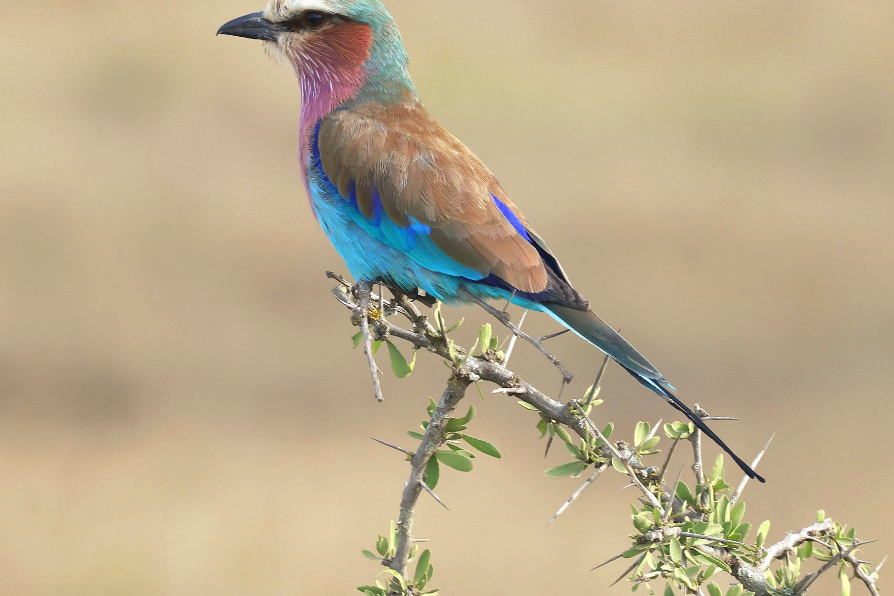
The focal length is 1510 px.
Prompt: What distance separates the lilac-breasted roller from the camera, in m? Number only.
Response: 0.674

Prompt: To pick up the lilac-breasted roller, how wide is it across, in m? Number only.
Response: 0.072

